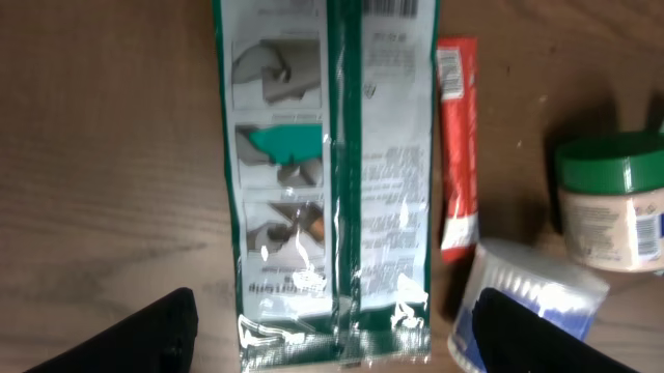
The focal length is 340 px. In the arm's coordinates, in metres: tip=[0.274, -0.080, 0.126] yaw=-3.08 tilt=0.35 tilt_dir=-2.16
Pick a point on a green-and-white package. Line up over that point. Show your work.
Green-and-white package: at (326, 61)
Where the gripper would land: (291, 208)
Error right in the image ~ 0.020 m
Error up in the image ~ 0.087 m
Image right, in the arm's axes = (cos(yaw), sin(yaw)) = (cos(-3.08), sin(-3.08)) = (-0.998, -0.062)
Image up, in the arm's axes = (-sin(yaw), cos(yaw)) = (0.062, -0.998)
Move = error right * image right + error up * image up = 0.020 * (-0.998, -0.062) + 0.087 * (0.062, -0.998) = (-0.015, -0.088) m
Target = tip + move = (0.274, -0.080) + (-0.015, -0.088) = (0.259, -0.168) m
Length of the move = sqrt((-0.015)**2 + (-0.088)**2) = 0.089 m
Lined up already (within 0.02 m)? 0.089 >= 0.02, so no
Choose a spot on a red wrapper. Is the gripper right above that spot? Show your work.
Red wrapper: at (458, 48)
Where the gripper would land: (291, 208)
Error right in the image ~ 0.112 m
Error up in the image ~ 0.103 m
Image right, in the arm's axes = (cos(yaw), sin(yaw)) = (cos(-3.08), sin(-3.08)) = (-0.998, -0.062)
Image up, in the arm's axes = (-sin(yaw), cos(yaw)) = (0.062, -0.998)
Move = error right * image right + error up * image up = 0.112 * (-0.998, -0.062) + 0.103 * (0.062, -0.998) = (-0.105, -0.110) m
Target = tip + move = (0.274, -0.080) + (-0.105, -0.110) = (0.169, -0.190) m
Length of the move = sqrt((-0.105)**2 + (-0.110)**2) = 0.152 m
Lined up (within 0.02 m)? 0.152 >= 0.02, so no
